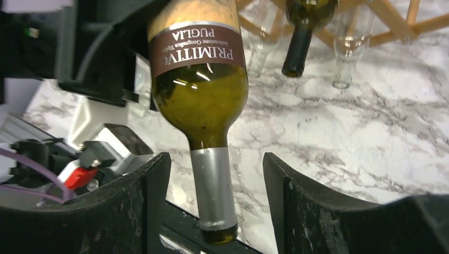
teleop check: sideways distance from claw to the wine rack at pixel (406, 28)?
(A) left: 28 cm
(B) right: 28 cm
(B)
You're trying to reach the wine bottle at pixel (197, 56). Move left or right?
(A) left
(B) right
(A)
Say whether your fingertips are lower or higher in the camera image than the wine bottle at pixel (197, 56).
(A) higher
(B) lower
(B)
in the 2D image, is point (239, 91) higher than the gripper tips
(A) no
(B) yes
(B)
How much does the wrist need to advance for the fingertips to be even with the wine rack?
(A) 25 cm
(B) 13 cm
(A)
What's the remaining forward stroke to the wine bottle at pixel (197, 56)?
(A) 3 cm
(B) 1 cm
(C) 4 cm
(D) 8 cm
(C)
